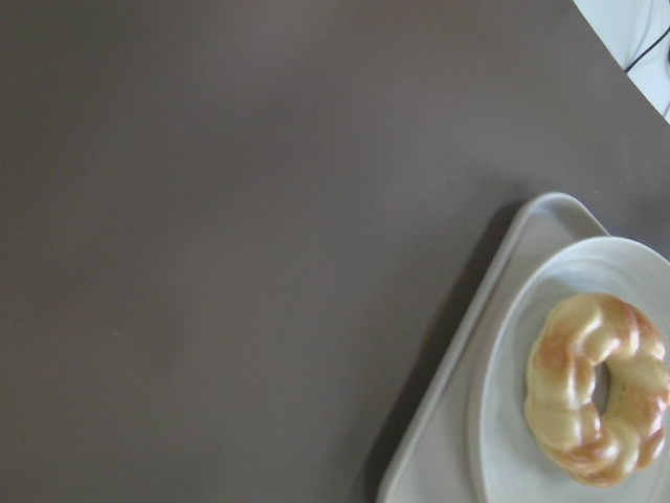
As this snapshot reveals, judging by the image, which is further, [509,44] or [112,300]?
[509,44]

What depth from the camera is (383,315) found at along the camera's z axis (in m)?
0.25

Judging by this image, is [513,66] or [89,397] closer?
[89,397]

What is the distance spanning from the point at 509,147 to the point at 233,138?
0.580 feet

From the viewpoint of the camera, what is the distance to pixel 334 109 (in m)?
0.24

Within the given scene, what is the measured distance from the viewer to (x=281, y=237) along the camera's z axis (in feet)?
0.72

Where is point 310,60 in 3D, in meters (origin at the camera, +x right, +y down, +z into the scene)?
(-0.012, -0.094, 0.237)

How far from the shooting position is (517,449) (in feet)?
0.90

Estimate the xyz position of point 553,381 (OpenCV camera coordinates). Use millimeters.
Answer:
(122, 71, 272)

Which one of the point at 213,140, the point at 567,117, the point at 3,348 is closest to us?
the point at 3,348

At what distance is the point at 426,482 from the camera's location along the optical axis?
248 millimetres

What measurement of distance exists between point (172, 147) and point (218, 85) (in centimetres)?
3.5

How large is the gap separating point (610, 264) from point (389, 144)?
0.18 meters

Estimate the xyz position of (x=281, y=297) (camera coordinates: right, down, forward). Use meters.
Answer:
(-0.024, 0.019, 0.218)

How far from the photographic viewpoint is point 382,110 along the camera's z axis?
0.842 feet

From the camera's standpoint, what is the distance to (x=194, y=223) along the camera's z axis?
20.4 cm

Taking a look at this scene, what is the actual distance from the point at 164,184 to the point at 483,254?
0.18m

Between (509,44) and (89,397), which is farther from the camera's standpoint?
(509,44)

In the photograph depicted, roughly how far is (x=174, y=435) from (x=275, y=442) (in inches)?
1.74

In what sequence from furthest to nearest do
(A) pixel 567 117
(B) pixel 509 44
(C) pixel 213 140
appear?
(A) pixel 567 117
(B) pixel 509 44
(C) pixel 213 140

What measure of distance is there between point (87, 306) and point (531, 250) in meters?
0.24

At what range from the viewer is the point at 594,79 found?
0.35m

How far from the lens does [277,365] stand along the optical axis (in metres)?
0.21
